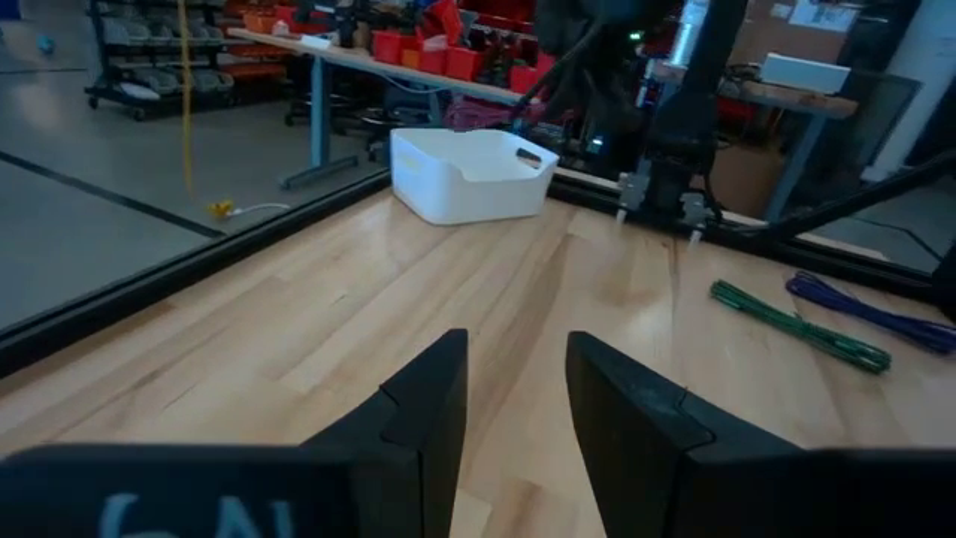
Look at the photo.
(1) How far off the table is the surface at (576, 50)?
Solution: Its height is 0.219 m.
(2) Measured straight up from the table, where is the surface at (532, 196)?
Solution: It's 0.028 m up.
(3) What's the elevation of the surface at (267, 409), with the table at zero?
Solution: It's 0.000 m up.
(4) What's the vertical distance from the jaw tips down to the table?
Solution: The tips are 0.174 m up.
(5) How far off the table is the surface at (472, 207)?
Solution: It's 0.020 m up.
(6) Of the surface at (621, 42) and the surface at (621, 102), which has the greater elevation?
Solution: The surface at (621, 42) is higher.
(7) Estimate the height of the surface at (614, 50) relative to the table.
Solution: Its height is 0.224 m.
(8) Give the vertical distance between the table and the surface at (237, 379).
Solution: It's 0.000 m up.
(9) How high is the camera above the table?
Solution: The camera is at 0.242 m.
